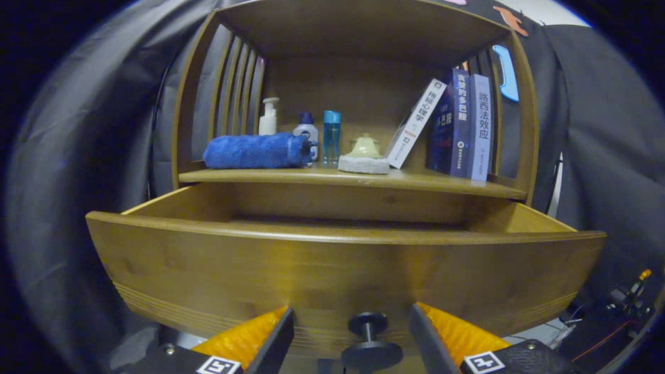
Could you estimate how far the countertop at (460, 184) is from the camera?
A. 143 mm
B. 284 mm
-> B. 284 mm
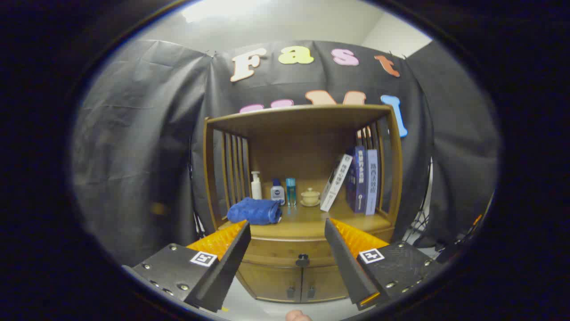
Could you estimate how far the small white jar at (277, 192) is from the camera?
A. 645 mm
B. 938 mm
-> A. 645 mm
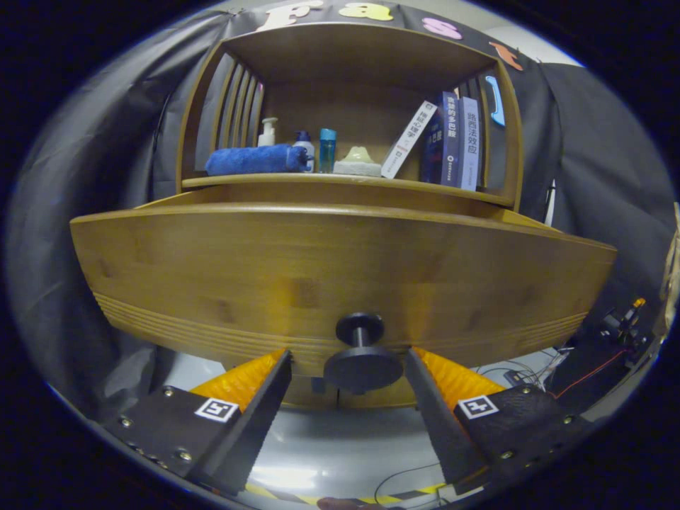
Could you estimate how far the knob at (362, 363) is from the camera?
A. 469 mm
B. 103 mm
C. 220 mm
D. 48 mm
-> B. 103 mm
